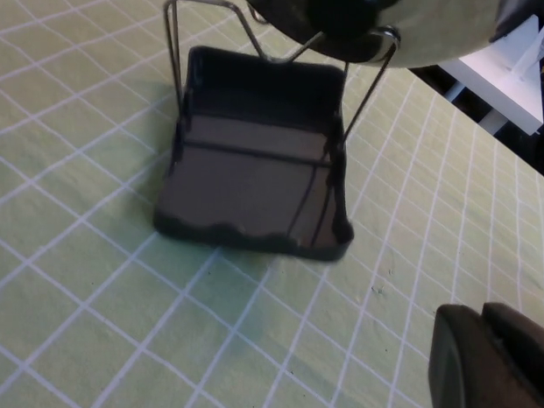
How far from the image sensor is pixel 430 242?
0.543 meters

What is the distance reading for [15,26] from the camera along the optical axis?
1.477ft

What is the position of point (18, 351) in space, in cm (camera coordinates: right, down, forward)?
(-13.2, 7.7, 27.6)

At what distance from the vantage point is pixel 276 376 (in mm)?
340

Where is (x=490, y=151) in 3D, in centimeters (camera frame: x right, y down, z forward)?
(32.6, -7.9, 80.1)

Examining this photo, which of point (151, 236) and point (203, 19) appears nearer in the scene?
point (151, 236)

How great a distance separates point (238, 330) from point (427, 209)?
313 millimetres

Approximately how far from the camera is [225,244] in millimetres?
390

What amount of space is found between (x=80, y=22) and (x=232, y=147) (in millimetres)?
197

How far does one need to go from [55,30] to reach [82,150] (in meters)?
0.151

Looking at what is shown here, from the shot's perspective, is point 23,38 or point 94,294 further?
point 23,38

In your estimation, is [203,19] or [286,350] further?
[203,19]

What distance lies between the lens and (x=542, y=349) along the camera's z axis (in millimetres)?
90

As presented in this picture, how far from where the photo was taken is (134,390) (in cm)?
29.0

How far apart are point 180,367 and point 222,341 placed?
0.118ft

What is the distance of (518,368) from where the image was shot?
85 millimetres

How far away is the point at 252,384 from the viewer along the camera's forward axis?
12.92 inches

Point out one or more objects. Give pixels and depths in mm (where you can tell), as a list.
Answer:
- rack (255, 177): 450 mm
- knob (346, 19)
